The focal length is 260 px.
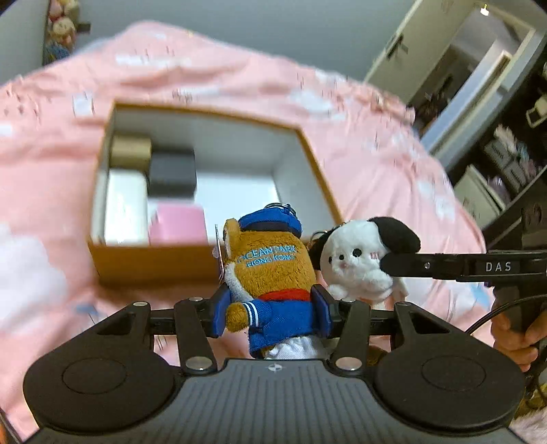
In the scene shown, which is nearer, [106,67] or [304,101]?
[106,67]

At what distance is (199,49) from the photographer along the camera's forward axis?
1.943ft

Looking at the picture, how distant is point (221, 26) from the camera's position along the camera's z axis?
4.496ft

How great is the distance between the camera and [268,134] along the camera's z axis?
1.262ft

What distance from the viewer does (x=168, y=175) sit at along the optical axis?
323 millimetres

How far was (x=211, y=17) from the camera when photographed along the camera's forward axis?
1.293 metres

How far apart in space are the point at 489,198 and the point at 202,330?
224.2 centimetres

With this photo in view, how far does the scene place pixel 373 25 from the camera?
1427 mm

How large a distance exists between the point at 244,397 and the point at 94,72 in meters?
0.636

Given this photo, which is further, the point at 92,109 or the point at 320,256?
the point at 92,109

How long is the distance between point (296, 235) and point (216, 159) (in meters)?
0.288

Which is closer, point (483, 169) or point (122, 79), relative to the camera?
point (122, 79)

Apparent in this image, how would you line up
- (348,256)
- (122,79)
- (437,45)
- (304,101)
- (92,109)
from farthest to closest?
(437,45) → (304,101) → (122,79) → (92,109) → (348,256)

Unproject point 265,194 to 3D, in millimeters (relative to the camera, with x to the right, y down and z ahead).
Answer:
(-16, -58, 411)

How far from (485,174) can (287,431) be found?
7.642 ft

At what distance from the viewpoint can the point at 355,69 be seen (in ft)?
5.871

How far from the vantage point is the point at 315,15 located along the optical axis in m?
1.391

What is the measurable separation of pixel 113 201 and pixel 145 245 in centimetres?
14.9

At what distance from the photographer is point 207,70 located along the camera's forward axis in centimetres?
50.8

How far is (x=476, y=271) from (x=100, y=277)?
319mm

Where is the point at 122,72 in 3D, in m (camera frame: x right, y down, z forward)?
(-0.346, -0.357, 0.415)

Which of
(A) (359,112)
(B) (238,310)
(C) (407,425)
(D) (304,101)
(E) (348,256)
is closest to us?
(C) (407,425)

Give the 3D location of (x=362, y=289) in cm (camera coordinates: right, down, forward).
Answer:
(6.9, 4.7, 18.7)
